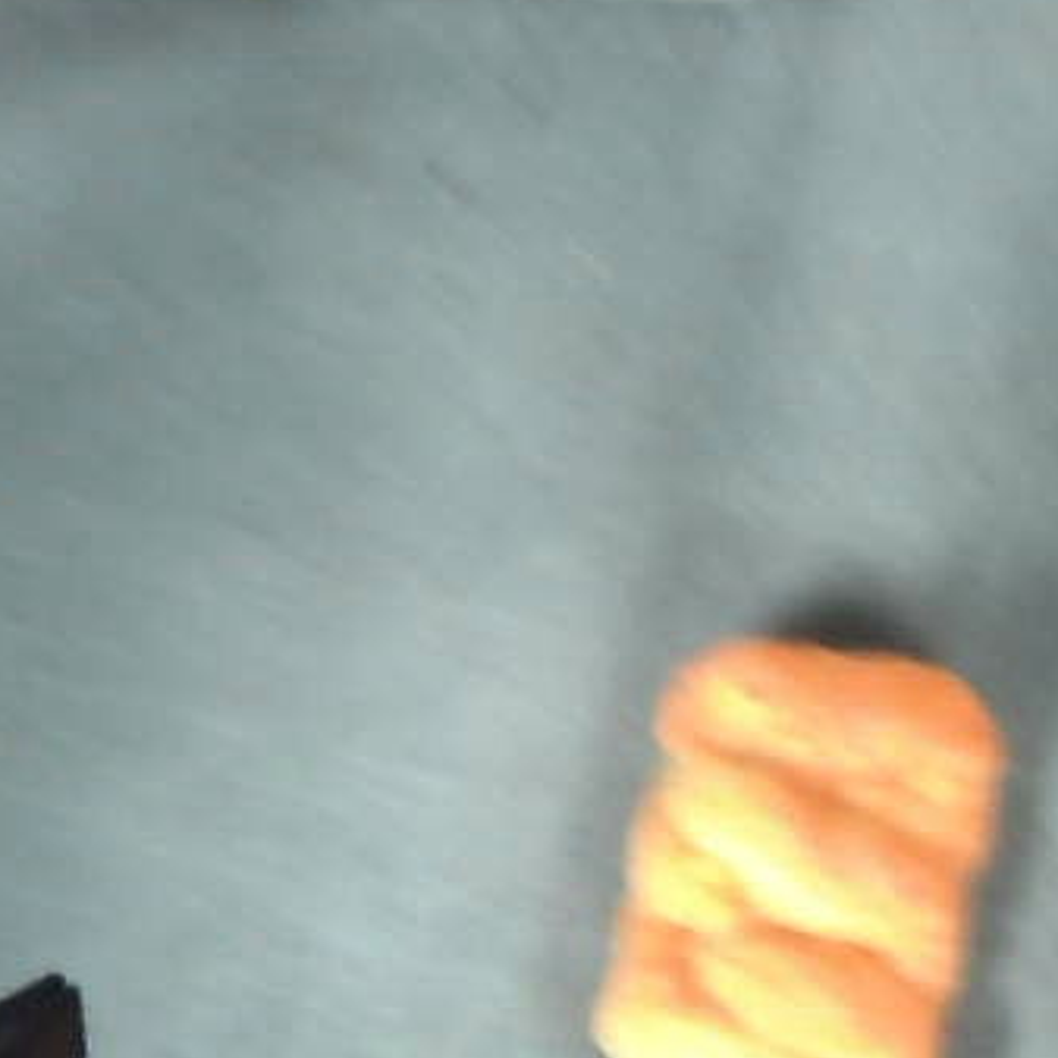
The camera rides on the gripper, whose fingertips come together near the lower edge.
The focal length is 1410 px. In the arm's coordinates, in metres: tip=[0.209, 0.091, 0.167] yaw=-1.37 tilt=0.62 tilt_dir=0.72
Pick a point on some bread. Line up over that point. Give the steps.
Bread: pixel (795, 965)
Where the gripper would land: (816, 967)
Gap right in the picture ~ -0.003 m
Gap up in the picture ~ 0.001 m
Picture right, in the arm's axes = (cos(yaw), sin(yaw)) = (cos(-1.37), sin(-1.37)) = (0.199, -0.980)
Picture up, in the arm's axes = (-sin(yaw), cos(yaw)) = (0.980, 0.199)
Move = gap right * picture right + gap up * picture up = -0.003 * (0.199, -0.980) + 0.001 * (0.980, 0.199) = (0.000, 0.003) m
Target = tip + move = (0.209, 0.091) + (0.000, 0.003) = (0.209, 0.094) m
Length of the move = sqrt(0.000**2 + 0.003**2) = 0.003 m
Lined up before moving (within 0.02 m)? 0.003 < 0.02, so yes
